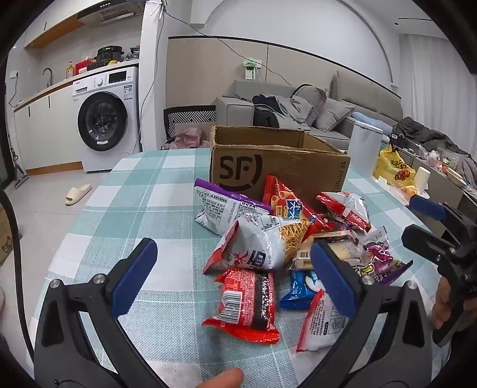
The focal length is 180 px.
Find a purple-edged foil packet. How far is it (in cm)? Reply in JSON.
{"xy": [224, 206], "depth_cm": 24.1}
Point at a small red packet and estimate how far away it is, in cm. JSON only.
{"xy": [246, 314], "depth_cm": 14.1}
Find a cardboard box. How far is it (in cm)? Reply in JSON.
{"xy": [309, 164], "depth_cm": 27.6}
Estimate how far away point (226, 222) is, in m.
0.241
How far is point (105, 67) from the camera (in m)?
1.115
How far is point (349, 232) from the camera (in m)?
0.212
